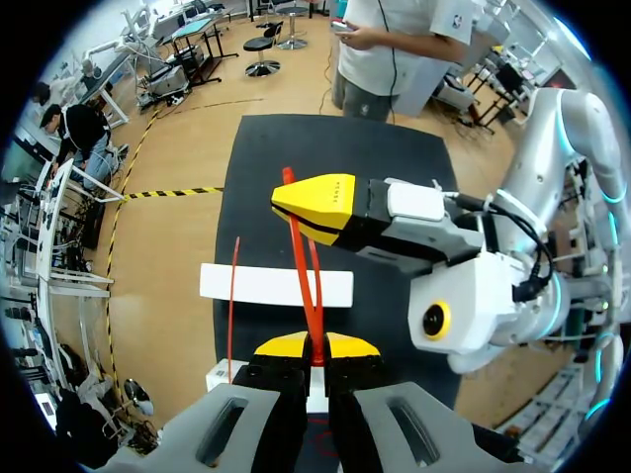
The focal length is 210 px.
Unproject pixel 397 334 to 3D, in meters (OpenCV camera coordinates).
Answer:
(0.197, 0.237, 0.439)

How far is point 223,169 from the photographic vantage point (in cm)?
134.7

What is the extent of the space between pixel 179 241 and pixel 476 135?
306.3 centimetres

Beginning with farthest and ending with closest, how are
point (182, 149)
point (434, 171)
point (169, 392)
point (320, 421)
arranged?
1. point (182, 149)
2. point (169, 392)
3. point (434, 171)
4. point (320, 421)

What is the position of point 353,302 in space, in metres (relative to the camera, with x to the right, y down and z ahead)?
(0.086, 0.149, 0.453)

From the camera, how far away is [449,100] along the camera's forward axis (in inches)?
59.99

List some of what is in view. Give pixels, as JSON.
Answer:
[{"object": "tape", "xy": [307, 286]}]

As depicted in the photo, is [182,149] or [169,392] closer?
[169,392]

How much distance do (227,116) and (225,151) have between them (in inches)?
16.16

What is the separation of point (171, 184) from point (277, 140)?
4.157 ft

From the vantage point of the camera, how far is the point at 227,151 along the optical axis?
54.44 inches

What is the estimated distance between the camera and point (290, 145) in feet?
1.756

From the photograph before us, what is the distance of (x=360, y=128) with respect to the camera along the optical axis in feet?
1.858

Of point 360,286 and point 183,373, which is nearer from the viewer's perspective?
point 360,286

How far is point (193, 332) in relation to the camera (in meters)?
1.084

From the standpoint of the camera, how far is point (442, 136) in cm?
158.8

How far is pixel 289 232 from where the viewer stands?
48.1 cm

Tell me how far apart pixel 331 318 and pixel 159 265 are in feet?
4.400
